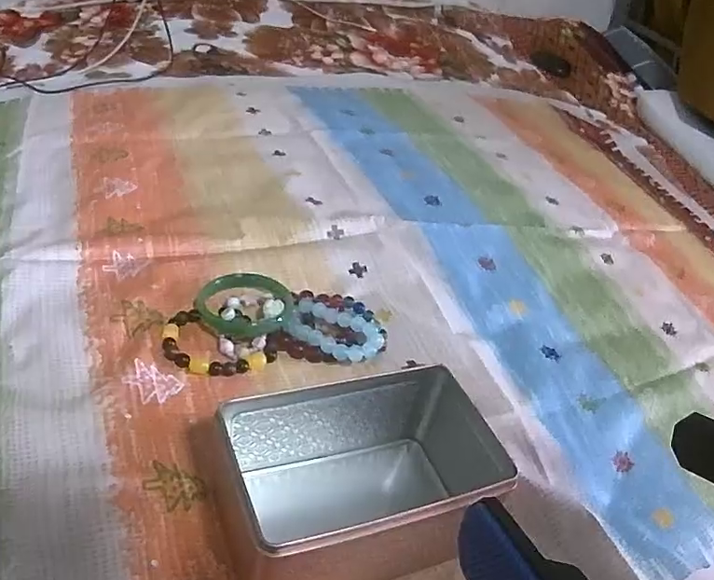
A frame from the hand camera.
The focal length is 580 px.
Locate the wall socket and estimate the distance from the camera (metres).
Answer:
No wall socket visible
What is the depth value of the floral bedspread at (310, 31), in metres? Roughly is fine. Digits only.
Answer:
0.99
